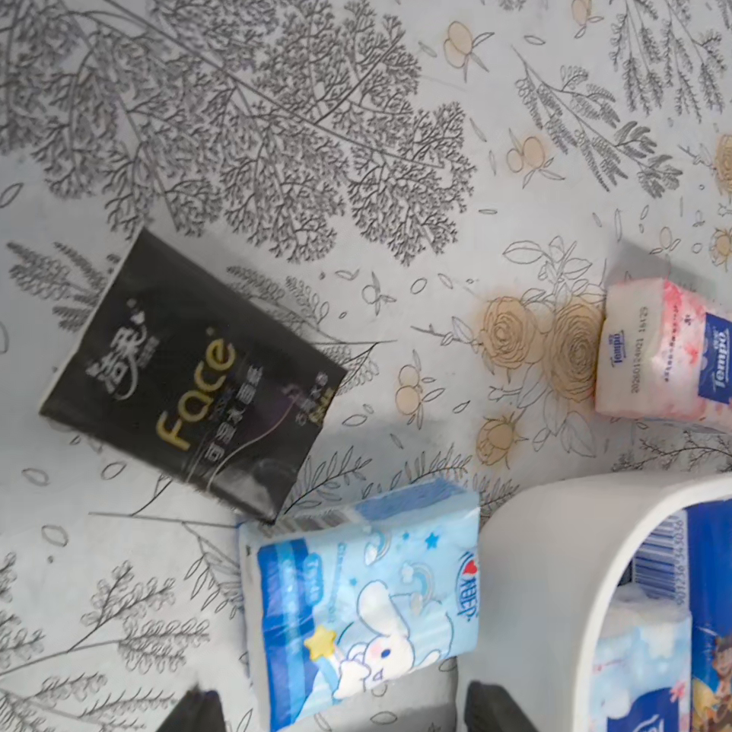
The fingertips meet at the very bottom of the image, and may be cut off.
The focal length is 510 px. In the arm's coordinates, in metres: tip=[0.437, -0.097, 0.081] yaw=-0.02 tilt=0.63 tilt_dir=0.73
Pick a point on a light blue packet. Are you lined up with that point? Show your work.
Light blue packet: pixel (354, 599)
Spot straight below the gripper: (254, 615)
Gap right in the image ~ 0.027 m
Gap up in the image ~ 0.002 m
Image right, in the arm's axes = (cos(yaw), sin(yaw)) = (cos(-0.02), sin(-0.02)) = (1.000, -0.020)
Image up, in the arm's axes = (-sin(yaw), cos(yaw)) = (0.020, 1.000)
Move = gap right * image right + gap up * image up = 0.027 * (1.000, -0.020) + 0.002 * (0.020, 1.000) = (0.027, 0.001) m
Target = tip + move = (0.437, -0.097) + (0.027, 0.001) = (0.464, -0.096) m
Distance to move = sqrt(0.027**2 + 0.001**2) = 0.027 m
Lined up (within 0.02 m)? 0.027 >= 0.02, so no
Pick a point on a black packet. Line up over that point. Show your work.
Black packet: pixel (189, 378)
Spot straight below the gripper: (254, 615)
Gap right in the image ~ -0.017 m
Gap up in the image ~ 0.059 m
Image right, in the arm's axes = (cos(yaw), sin(yaw)) = (cos(-0.02), sin(-0.02)) = (1.000, -0.020)
Image up, in the arm's axes = (-sin(yaw), cos(yaw)) = (0.020, 1.000)
Move = gap right * image right + gap up * image up = -0.017 * (1.000, -0.020) + 0.059 * (0.020, 1.000) = (-0.016, 0.059) m
Target = tip + move = (0.437, -0.097) + (-0.016, 0.059) = (0.421, -0.038) m
Distance to move = sqrt((-0.016)**2 + 0.059**2) = 0.061 m
Already lined up (within 0.02 m)? 0.061 >= 0.02, so no
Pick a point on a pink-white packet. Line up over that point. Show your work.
Pink-white packet: pixel (672, 361)
Spot straight below the gripper: (254, 615)
Gap right in the image ~ 0.168 m
Gap up in the image ~ 0.065 m
Image right, in the arm's axes = (cos(yaw), sin(yaw)) = (cos(-0.02), sin(-0.02)) = (1.000, -0.020)
Image up, in the arm's axes = (-sin(yaw), cos(yaw)) = (0.020, 1.000)
Move = gap right * image right + gap up * image up = 0.168 * (1.000, -0.020) + 0.065 * (0.020, 1.000) = (0.169, 0.062) m
Target = tip + move = (0.437, -0.097) + (0.169, 0.062) = (0.606, -0.035) m
Distance to move = sqrt(0.169**2 + 0.062**2) = 0.180 m
Already lined up (within 0.02 m)? 0.180 >= 0.02, so no
